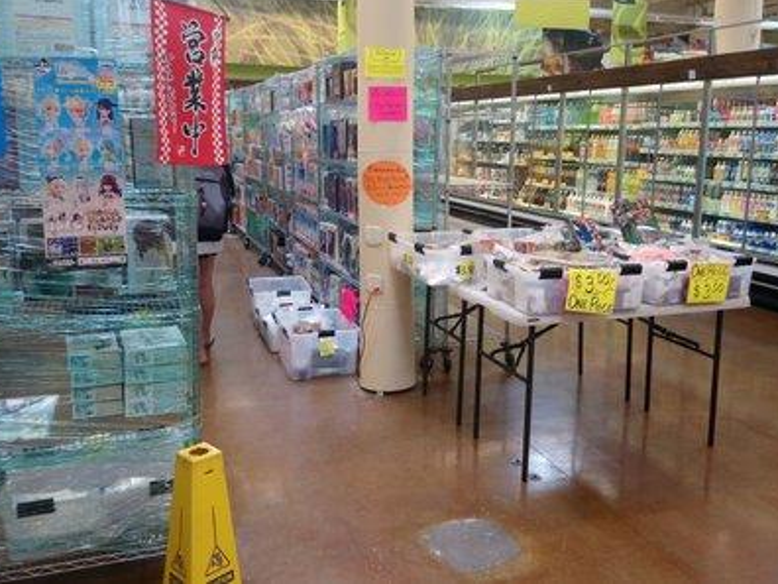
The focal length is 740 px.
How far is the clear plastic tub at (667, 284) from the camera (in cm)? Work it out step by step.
Edge pixels: (666, 260), (666, 305)
Actual size ≈ 22.2 cm
Apparent size = 305 - 260 = 45 px
Depth = focal length × actual size / apparent size = 740 × 22.2 / 45 = 365.1 cm
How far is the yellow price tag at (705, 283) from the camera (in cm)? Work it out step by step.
Edge pixels: (686, 283), (729, 283)
Actual size ≈ 21.3 cm
Apparent size = 729 - 686 = 43 px
Depth = focal length × actual size / apparent size = 740 × 21.3 / 43 = 366.6 cm
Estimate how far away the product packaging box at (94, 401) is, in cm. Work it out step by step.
Edge pixels: (71, 404), (124, 399)
Actual size ≈ 19.7 cm
Apparent size = √((124 - 71)² + (404 - 399)²) = 53 px
Depth = focal length × actual size / apparent size = 740 × 19.7 / 53 = 275.1 cm
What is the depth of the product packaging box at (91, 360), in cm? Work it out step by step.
Edge pixels: (66, 360), (122, 360)
Actual size ≈ 20.5 cm
Apparent size = 122 - 66 = 56 px
Depth = focal length × actual size / apparent size = 740 × 20.5 / 56 = 270.9 cm
